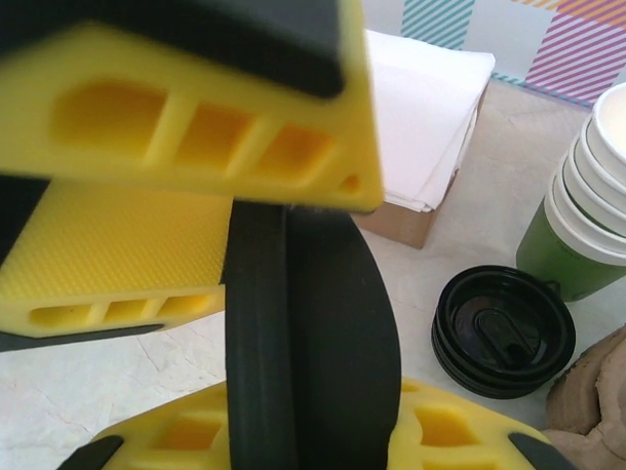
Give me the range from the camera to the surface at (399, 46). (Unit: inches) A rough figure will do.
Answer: 18 in
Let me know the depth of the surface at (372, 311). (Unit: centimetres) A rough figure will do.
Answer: 7 cm
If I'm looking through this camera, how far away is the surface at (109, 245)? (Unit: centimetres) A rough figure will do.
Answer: 7 cm
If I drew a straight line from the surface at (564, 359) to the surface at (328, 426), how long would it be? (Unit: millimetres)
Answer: 264 mm
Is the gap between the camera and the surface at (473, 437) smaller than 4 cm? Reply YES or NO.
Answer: NO
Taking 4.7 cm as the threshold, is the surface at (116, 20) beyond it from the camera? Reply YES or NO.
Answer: NO
